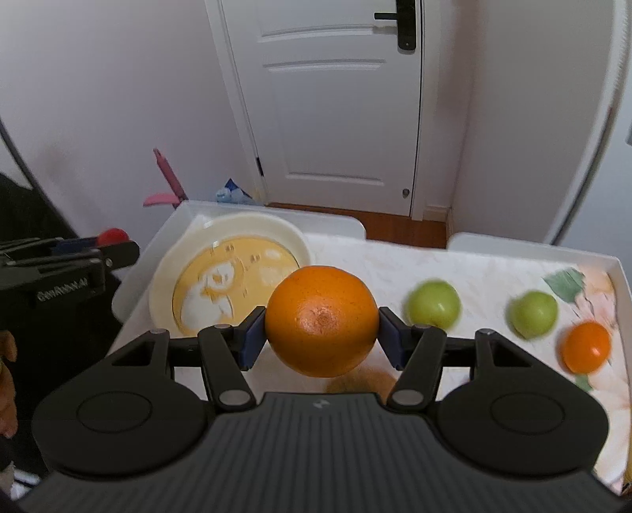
depth from camera for the red fruit at (x=113, y=235)
a. 4.5 inches b. 12.0 inches c. 7.3 inches d. 2.7 inches
=> c.
How far are the red fruit at (x=113, y=235) and the table at (x=379, y=260) from each other?
a. 91.3 inches b. 10.9 inches c. 22.2 inches d. 45.0 inches
=> b.
Find the depth of the spot at (x=369, y=435).
a. 1.8 inches b. 0.8 inches c. 0.4 inches
=> a.
how far the plate at (x=273, y=227) from the spot at (x=227, y=165)
a. 77.0 inches b. 40.2 inches
=> b.
What's the z-distance of the table at (x=379, y=260) from the camera?
a. 13.5 inches b. 8.1 inches
=> a.
How far is the plate at (x=273, y=227) from where the picture was taken?
a. 28.2 inches b. 14.5 inches
=> b.
Compare the spot at (x=381, y=164) with the spot at (x=557, y=278): which one is closer to the camera?
a. the spot at (x=557, y=278) b. the spot at (x=381, y=164)
=> a.
i need the depth for the spot at (x=238, y=244)
a. 14.9 inches b. 29.6 inches
=> a.
